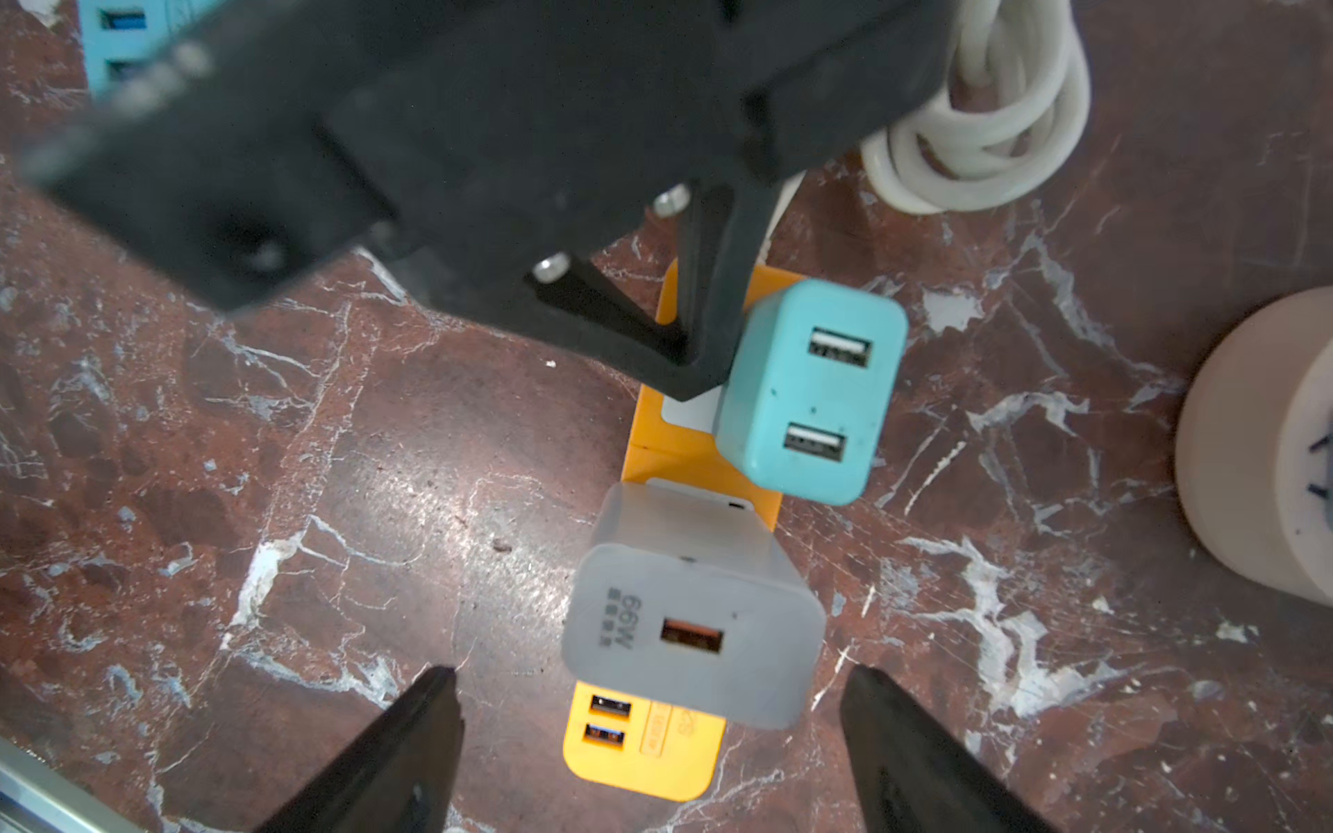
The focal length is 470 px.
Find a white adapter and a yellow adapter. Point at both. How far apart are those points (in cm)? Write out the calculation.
White adapter: at (696, 614), depth: about 9.3 cm
Yellow adapter: at (641, 744), depth: about 14.8 cm
Difference in the image plane: about 6.1 cm
Depth difference = 14.8 - 9.3 = 5.5 cm
Distance = sqrt(difference in the image plane^2 + depth difference^2) = sqrt(6.1^2 + 5.5^2) = 8.2 cm
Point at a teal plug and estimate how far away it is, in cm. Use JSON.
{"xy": [821, 348], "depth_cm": 9.2}
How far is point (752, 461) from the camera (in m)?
0.09
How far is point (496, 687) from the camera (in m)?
0.18
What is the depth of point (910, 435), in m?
0.17
